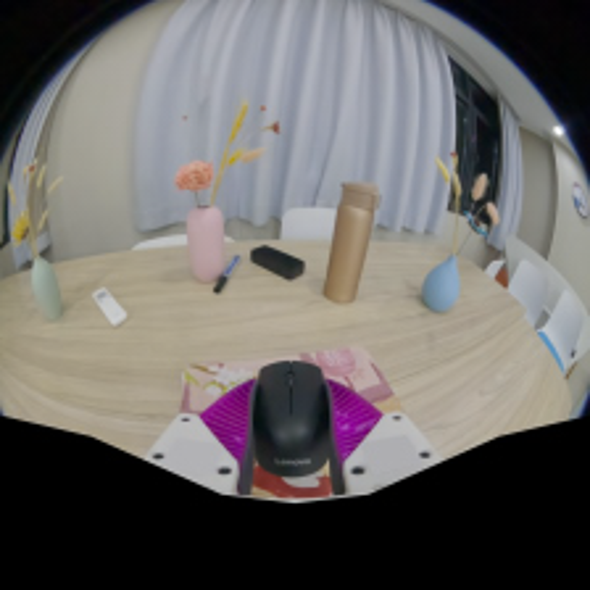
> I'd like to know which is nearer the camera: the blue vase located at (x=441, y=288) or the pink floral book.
pink floral book
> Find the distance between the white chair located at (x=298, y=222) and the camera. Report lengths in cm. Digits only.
97.6
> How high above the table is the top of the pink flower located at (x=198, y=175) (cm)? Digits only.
23.0
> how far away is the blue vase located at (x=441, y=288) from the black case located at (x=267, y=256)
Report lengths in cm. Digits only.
37.0
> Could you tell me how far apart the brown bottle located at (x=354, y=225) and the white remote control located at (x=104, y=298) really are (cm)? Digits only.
48.2
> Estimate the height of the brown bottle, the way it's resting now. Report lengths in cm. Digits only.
21.0
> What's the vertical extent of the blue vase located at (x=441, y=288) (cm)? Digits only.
11.2
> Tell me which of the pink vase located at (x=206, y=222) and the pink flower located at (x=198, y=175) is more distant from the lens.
pink vase
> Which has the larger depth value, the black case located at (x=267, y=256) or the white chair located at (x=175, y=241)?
white chair
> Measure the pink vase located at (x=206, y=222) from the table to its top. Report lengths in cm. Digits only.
14.4
